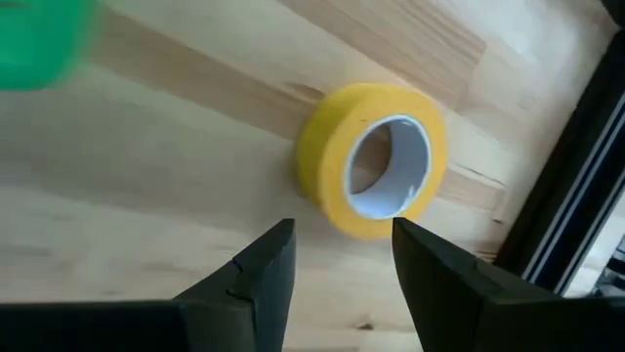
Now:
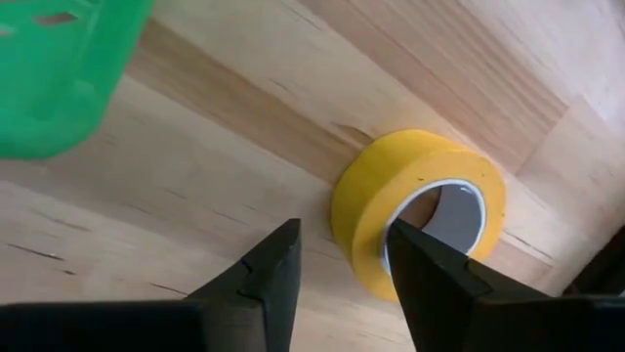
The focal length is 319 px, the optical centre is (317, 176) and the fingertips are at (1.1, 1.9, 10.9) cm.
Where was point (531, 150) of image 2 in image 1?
[464, 85]
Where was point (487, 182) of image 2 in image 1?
[423, 113]
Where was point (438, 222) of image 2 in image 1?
[396, 164]
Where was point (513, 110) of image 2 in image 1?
[440, 52]
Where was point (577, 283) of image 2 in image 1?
[529, 201]
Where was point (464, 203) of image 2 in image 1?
[412, 139]
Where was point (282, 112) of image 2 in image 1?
[238, 79]
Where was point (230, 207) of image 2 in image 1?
[206, 176]
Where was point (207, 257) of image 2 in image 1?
[193, 230]
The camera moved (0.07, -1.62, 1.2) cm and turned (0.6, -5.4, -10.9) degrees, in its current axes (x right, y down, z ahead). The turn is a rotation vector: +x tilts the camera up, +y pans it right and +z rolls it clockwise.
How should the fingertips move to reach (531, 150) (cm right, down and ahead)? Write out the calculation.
In image 1: (464, 85)
Lens distortion: small
With the camera's turn undone = (464, 85) rotated by (-0.6, 5.4, 10.9) degrees = (517, 118)
Disparity in y = 118 - 150 = -32 px
Pixels from centre = 118 - 176 = -58 px
Depth = (focal length * move down - pixels from centre * move ahead) / disparity = (319 * (-1.62) - (-58) * 1.2) / (-32) = (-516.78 - (-69.6)) / (-32) = -447.18 / (-32) = 14.0 cm
Right of the camera = (x - centre x) * depth / focal length = (531 - 317) * 14.0 / 319 = 9.4 cm
Down from the camera = (y - centre y) * depth / focal length = (150 - 176) * 14.0 / 319 = -1.1 cm
Offset = (right, down, depth) - fingertips = (9.4, -1.1, 14.0) - (1.1, 1.9, 10.9) = (8.3, -3.0, 3.1) cm
Would closing now pinch that exact spot? no
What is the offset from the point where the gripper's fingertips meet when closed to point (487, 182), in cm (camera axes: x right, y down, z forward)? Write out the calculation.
In image 1: (423, 113)
Lens distortion: small
With the camera's turn undone = (423, 113) rotated by (-0.6, 5.4, 10.9) degrees = (467, 139)
Disparity in y = 139 - 182 = -43 px
Pixels from centre = 139 - 176 = -37 px
Depth = (focal length * move down - pixels from centre * move ahead) / disparity = (319 * (-1.62) - (-37) * 1.2) / (-43) = (-516.78 - (-44.4)) / (-43) = -472.38 / (-43) = 11.0 cm
Right of the camera = (x - centre x) * depth / focal length = (487 - 317) * 11.0 / 319 = 5.9 cm
Down from the camera = (y - centre y) * depth / focal length = (182 - 176) * 11.0 / 319 = 0.2 cm
Offset = (right, down, depth) - fingertips = (5.9, 0.2, 11.0) - (1.1, 1.9, 10.9) = (4.8, -1.7, 0.1) cm
Would closing now pinch that exact spot? maybe
